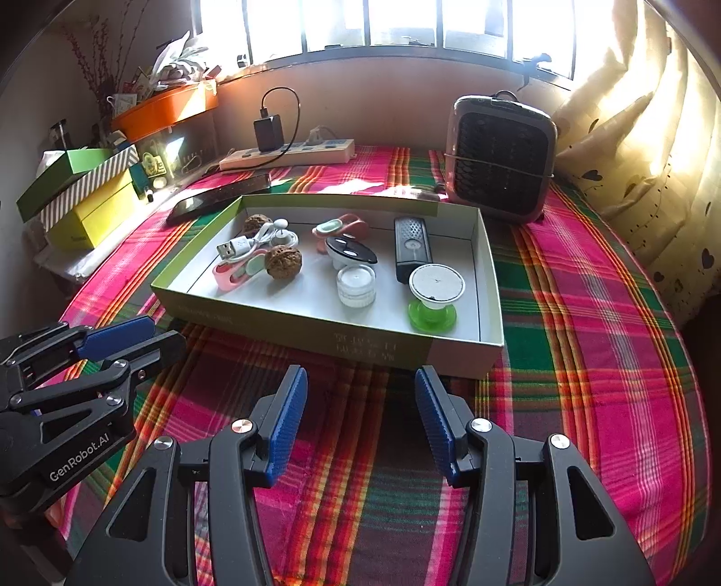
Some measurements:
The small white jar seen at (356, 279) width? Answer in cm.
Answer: about 2.5 cm
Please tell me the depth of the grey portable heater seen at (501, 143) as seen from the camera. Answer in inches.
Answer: about 8.3 in
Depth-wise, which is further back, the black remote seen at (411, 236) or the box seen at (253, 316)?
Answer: the black remote
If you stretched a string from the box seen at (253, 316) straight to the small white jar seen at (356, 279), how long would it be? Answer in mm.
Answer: about 71 mm
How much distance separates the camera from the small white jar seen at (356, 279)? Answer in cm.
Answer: about 18.5 cm
